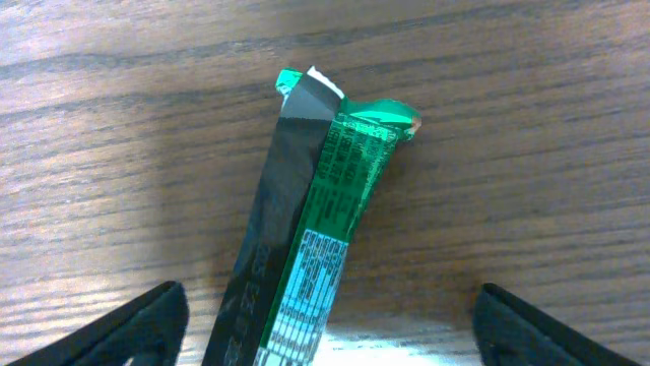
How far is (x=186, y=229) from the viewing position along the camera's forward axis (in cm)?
10.9

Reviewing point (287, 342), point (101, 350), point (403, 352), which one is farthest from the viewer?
point (403, 352)

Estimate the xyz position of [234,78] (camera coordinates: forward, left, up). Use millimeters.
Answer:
(104, 30, 33)

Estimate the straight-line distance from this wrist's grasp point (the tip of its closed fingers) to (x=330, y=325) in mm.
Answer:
16

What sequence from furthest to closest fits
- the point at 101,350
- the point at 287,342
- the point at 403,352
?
1. the point at 403,352
2. the point at 287,342
3. the point at 101,350

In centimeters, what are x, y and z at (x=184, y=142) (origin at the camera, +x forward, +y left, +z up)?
(10.7, 4.7, 1.3)

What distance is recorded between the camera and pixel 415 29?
0.098 metres

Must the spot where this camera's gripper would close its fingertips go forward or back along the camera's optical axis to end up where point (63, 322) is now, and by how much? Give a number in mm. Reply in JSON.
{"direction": "forward", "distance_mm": 20}

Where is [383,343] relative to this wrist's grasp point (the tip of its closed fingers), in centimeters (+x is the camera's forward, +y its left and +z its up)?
(0.9, -1.9, -1.7)

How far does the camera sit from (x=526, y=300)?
0.099 metres

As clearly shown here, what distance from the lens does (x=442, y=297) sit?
10.2 cm

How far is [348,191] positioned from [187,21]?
77mm

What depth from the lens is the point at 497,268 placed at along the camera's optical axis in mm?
100

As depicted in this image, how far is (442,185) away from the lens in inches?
3.93

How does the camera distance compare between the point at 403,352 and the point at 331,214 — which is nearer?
the point at 331,214

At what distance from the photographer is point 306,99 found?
0.082 m

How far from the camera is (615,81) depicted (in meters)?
0.093

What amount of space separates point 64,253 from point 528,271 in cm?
15.3

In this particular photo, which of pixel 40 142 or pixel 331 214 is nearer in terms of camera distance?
pixel 331 214

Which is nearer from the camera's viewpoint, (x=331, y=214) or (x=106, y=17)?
(x=331, y=214)

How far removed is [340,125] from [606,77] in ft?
0.262

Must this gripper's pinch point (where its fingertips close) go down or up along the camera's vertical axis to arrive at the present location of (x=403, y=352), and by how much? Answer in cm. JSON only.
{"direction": "down", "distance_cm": 2.0}

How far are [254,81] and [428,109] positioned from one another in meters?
0.054

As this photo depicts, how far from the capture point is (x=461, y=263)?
10.1 centimetres

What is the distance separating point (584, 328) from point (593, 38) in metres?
0.085

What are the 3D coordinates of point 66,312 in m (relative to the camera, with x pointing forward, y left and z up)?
(0.115, 0.092, -0.045)
